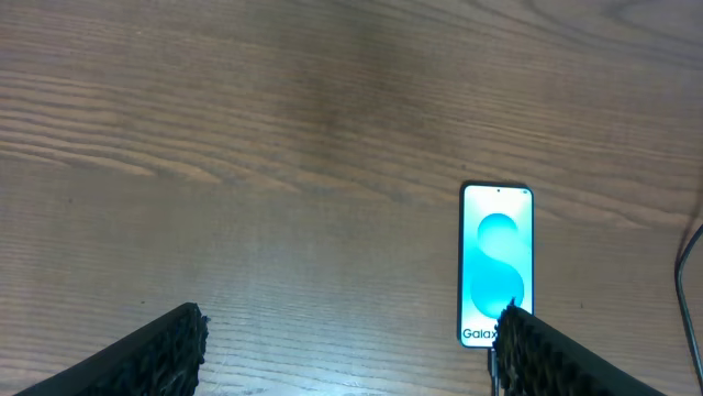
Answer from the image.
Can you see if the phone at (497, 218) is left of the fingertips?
Nope

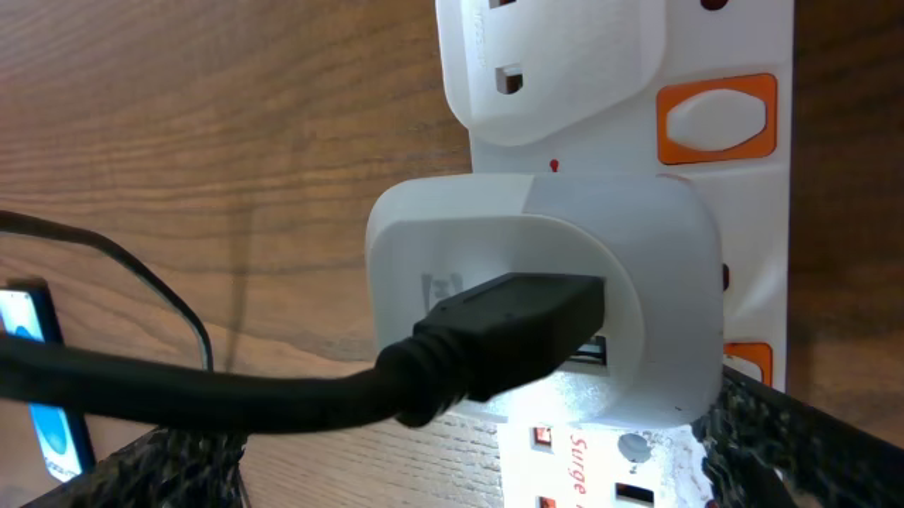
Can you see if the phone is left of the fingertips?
Yep

